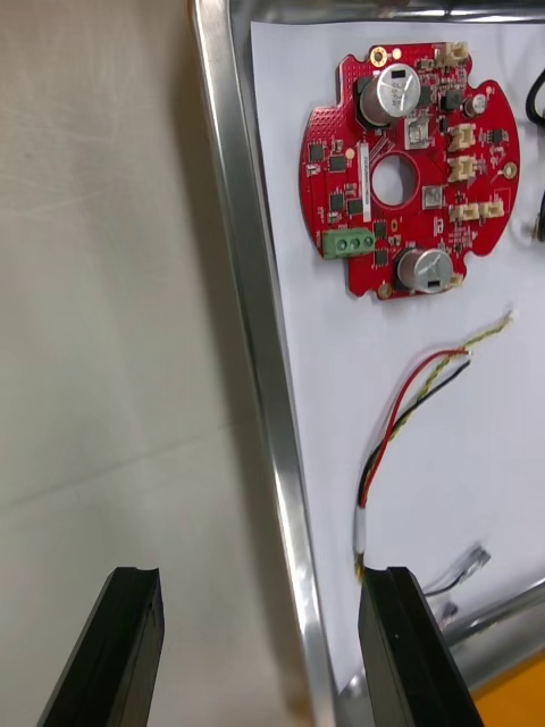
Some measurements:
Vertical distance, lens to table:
160 millimeters
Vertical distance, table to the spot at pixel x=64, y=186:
0 millimeters
